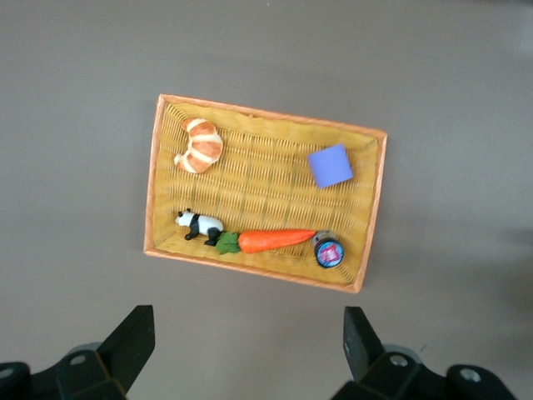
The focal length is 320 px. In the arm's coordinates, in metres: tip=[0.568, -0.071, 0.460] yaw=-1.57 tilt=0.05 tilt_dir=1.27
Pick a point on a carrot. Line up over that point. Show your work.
Carrot: at (252, 241)
Where the gripper would land: (275, 218)
Gap right in the picture ≈ -0.041 m
Gap up in the picture ≈ -0.039 m
Picture right, in the arm's axes = (cos(yaw), sin(yaw)) = (cos(-1.57), sin(-1.57)) = (0.001, -1.000)
Picture up, in the arm's axes = (-sin(yaw), cos(yaw)) = (1.000, 0.001)
Move = gap right * picture right + gap up * picture up = -0.041 * (0.001, -1.000) + (-0.039) * (1.000, 0.001) = (-0.039, 0.041) m
New position = tip + move = (0.568, -0.071) + (-0.039, 0.041) = (0.529, -0.030) m
Length of the move = sqrt((-0.039)^2 + 0.041^2) = 0.057 m
Already lined up (within 0.02 m)? 0.057 >= 0.02, so no
